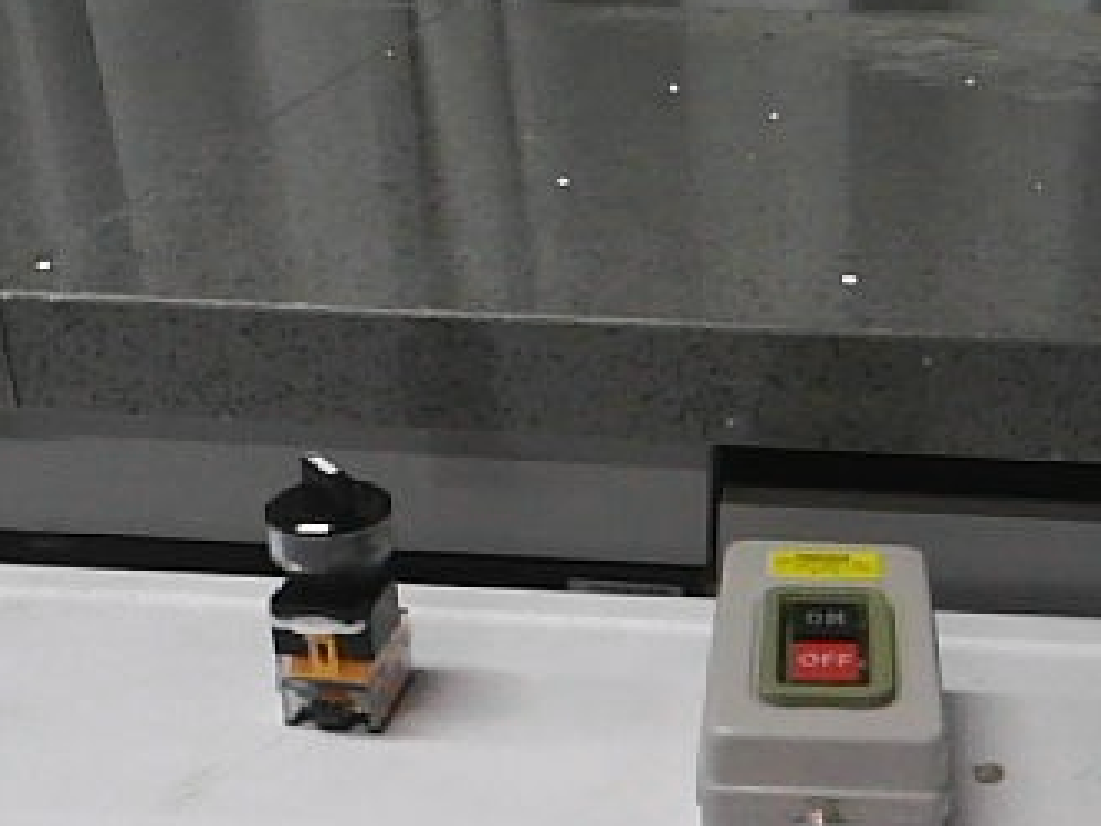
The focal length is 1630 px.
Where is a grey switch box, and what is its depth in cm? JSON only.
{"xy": [830, 708], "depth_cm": 38.7}
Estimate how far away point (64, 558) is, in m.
0.563
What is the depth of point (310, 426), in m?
0.518
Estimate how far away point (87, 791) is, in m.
0.443
